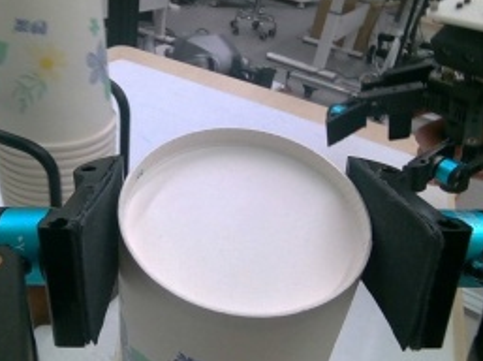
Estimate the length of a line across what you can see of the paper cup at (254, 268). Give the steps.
True span ~ 4.7 cm
Opposite edges: (121, 268), (361, 268)
Span in pixels = 361 - 121 = 240 px
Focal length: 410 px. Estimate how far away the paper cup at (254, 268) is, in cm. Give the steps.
Depth = focal length * true span / span in pixels = 410 * 4.7 / 240 = 8.0 cm
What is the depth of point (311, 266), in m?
0.080
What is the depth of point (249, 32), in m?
3.385
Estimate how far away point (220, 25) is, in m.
3.404
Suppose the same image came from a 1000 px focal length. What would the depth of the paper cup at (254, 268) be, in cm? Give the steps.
Depth = focal length * true span / span in pixels = 1000 * 4.7 / 240 = 19.6 cm
